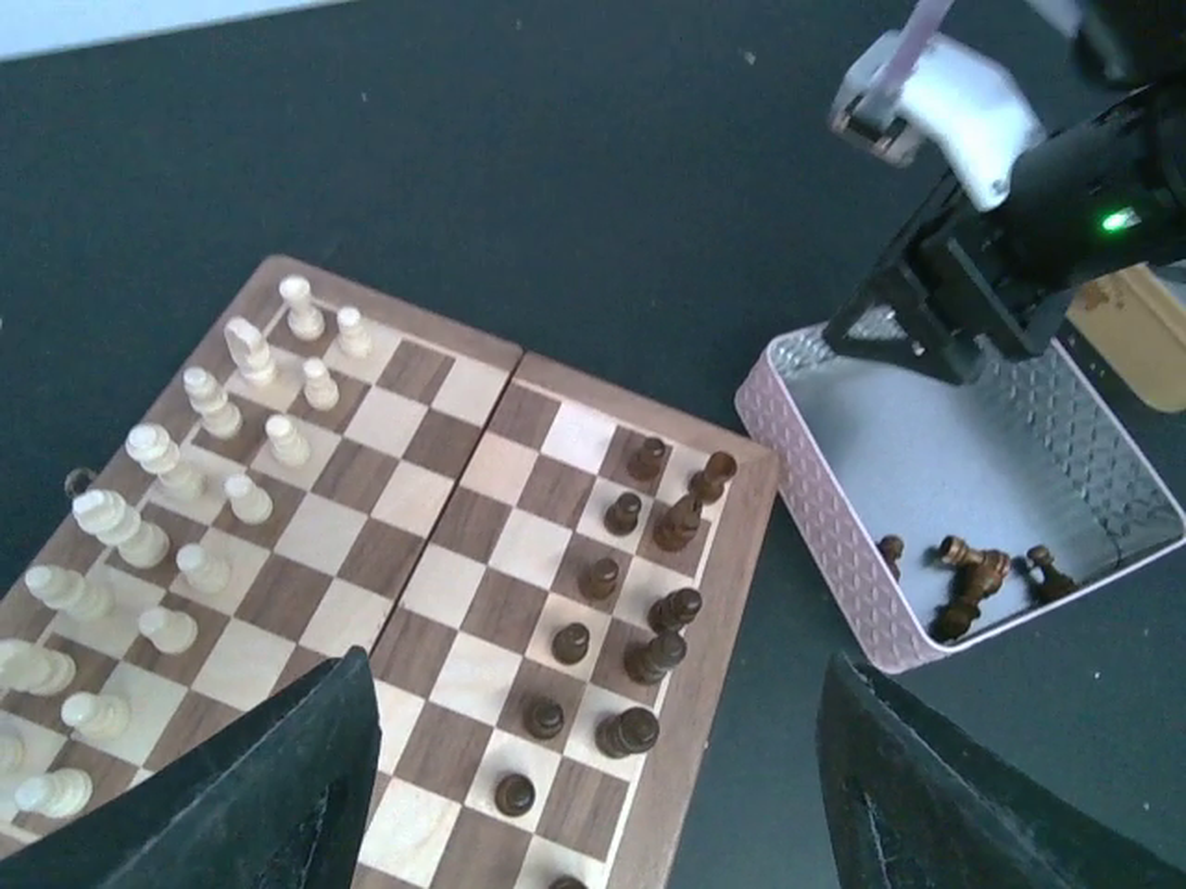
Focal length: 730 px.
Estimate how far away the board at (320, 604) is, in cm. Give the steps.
True size ≈ 28.8 cm
Endpoints: (57, 530), (712, 714)
Apparent size = √((712 − 57)² + (714 − 530)²) = 680 px
Depth = focal length × true size ÷ apparent size = 730 × 28.8 ÷ 680 = 30.9 cm
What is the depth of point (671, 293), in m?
0.437
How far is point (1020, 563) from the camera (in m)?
0.390
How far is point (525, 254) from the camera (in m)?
0.434
